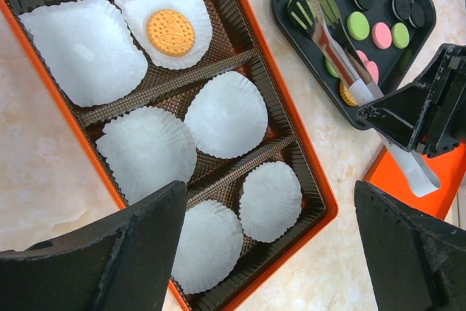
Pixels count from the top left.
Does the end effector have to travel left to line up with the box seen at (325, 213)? No
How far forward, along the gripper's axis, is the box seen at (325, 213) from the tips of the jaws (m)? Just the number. 0.098
